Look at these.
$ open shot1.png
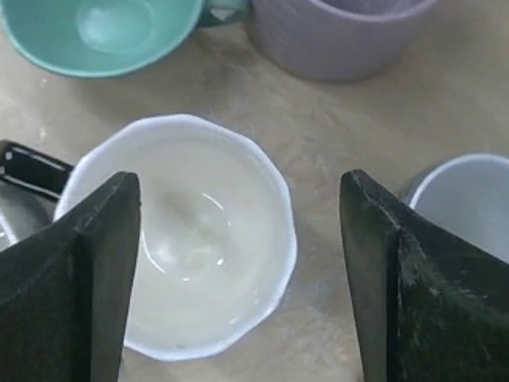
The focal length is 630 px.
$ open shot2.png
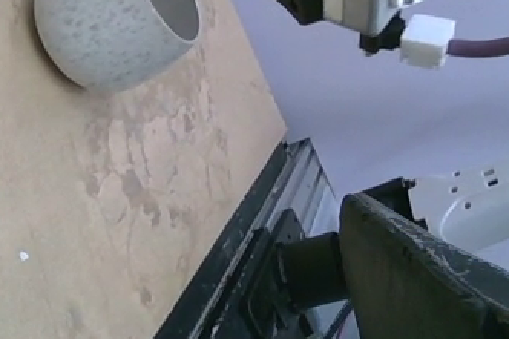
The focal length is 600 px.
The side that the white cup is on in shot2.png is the left.
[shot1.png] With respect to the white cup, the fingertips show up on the left side of the frame.
